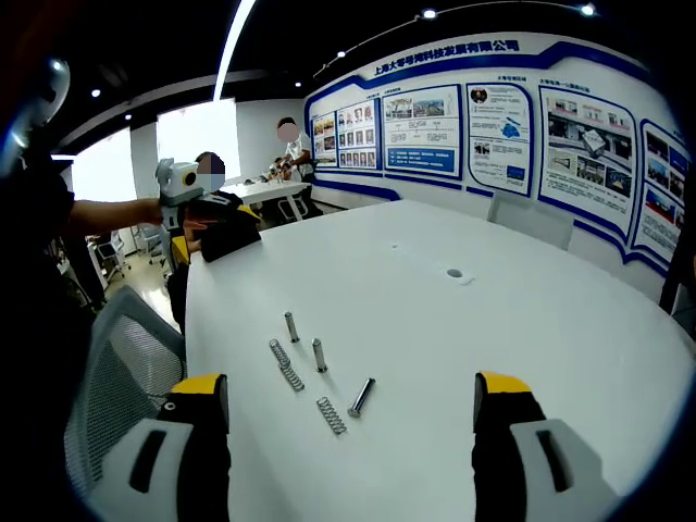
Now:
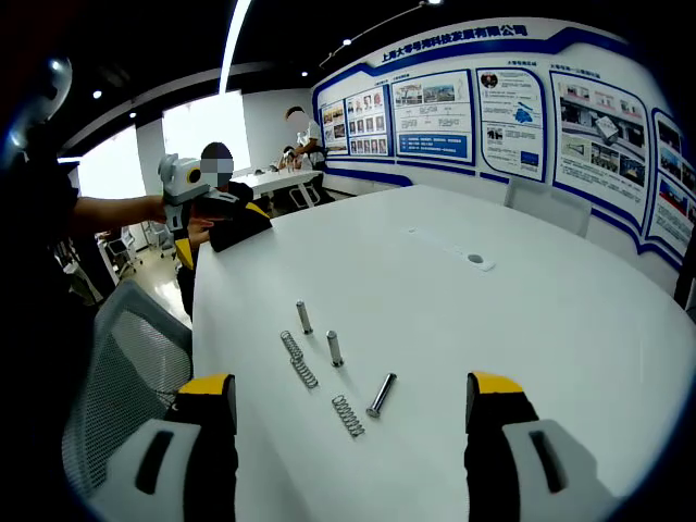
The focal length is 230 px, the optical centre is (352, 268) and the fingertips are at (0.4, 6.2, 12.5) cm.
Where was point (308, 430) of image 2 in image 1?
[295, 428]
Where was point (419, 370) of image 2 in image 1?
[397, 375]
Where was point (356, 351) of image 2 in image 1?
[339, 359]
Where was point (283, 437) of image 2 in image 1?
[272, 436]
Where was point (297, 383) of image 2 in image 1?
[285, 386]
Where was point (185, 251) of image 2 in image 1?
[182, 249]
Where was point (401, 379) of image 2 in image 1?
[380, 383]
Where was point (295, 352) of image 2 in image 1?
[283, 359]
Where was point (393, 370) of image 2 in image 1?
[372, 375]
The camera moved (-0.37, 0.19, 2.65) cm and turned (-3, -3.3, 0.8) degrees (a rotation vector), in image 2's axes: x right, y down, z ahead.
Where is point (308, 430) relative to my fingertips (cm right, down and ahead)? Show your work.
Same point in image 1: (295, 428)
Lens distortion: too large to triangulate
Estimated depth ≈ 20.1 cm
Right of the camera ≈ -4.8 cm
Down from the camera ≈ 17.5 cm
From the fingertips = (right, down, depth) - fingertips = (-4.8, 17.5, 20.1) - (0.4, 6.2, 12.5) = (-5.2, 11.3, 7.6) cm
Would the fingertips close on that exact spot? no
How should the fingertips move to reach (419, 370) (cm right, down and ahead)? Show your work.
Same point in image 1: (397, 375)
Lens distortion: small
With the camera's turn undone = (397, 375) rotated by (3, 3.3, -0.8) degrees = (411, 361)
Parallax in y = 361 - 370 = -9 px, too small to triangulate
Estimated depth ≈ 26.0 cm
Right of the camera ≈ 8.4 cm
Down from the camera ≈ 12.7 cm
From the fingertips = (right, down, depth) - fingertips = (8.4, 12.7, 26.0) - (0.4, 6.2, 12.5) = (8.0, 6.5, 13.5) cm
Would the fingertips close on that exact spot? no
